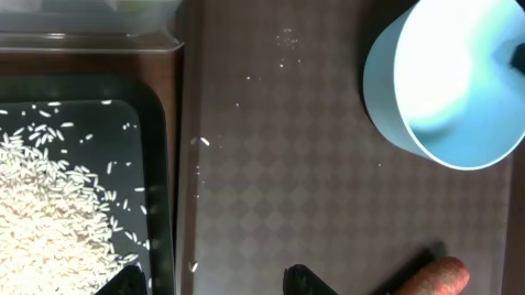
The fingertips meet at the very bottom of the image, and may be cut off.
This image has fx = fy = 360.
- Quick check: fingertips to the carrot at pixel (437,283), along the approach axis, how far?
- 4.7 inches
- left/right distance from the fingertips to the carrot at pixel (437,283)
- right 6.5 inches
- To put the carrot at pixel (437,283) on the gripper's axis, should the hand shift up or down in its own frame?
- down
